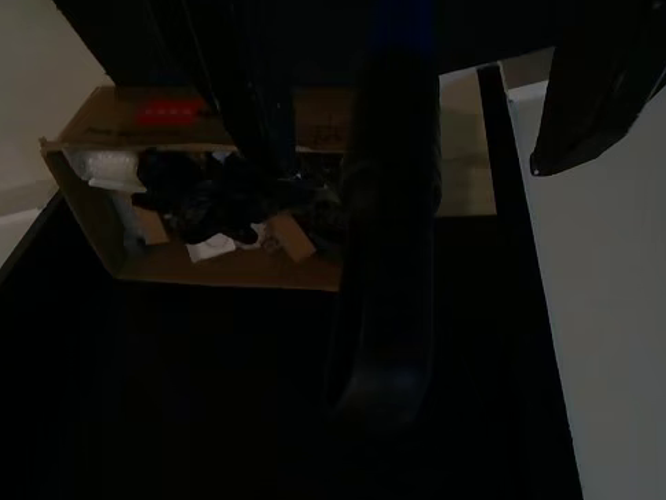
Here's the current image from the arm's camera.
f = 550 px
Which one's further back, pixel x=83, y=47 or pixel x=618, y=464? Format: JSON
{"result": "pixel x=83, y=47"}

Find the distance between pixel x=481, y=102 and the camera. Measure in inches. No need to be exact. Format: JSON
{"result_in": 27}

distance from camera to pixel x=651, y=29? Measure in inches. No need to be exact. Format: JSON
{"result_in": 3}

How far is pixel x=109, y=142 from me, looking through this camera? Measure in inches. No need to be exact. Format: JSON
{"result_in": 30}

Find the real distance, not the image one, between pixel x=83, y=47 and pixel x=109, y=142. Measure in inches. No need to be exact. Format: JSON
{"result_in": 7}

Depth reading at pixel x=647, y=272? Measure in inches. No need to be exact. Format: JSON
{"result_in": 18}

